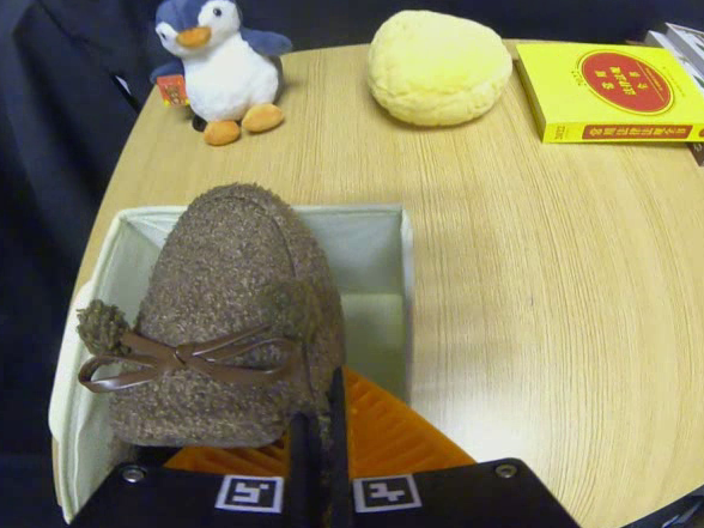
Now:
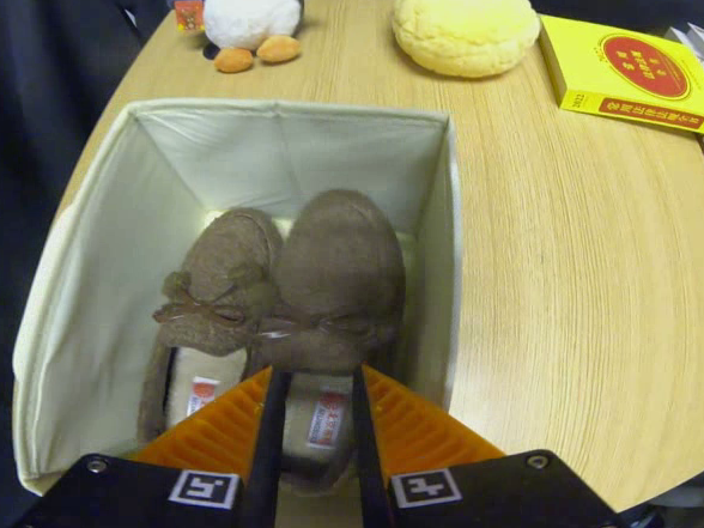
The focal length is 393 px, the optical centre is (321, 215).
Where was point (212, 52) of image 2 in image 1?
[200, 124]
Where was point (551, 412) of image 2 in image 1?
[552, 442]
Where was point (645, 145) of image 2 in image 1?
[634, 165]
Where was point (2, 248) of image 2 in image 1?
[27, 315]
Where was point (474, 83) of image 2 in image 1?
[454, 129]
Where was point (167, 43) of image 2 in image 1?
[157, 117]
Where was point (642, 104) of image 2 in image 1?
[625, 125]
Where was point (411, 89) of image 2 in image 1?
[392, 144]
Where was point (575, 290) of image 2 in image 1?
[568, 326]
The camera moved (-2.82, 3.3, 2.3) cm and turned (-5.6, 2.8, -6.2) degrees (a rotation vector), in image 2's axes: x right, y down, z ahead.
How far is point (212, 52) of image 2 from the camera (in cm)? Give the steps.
Match in image 1: (200, 124)
Lens distortion: too large to triangulate
Estimated depth ≈ 45.2 cm
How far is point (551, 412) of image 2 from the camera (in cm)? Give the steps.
Match in image 1: (552, 442)
Lens distortion: too large to triangulate
Estimated depth ≈ 24.7 cm
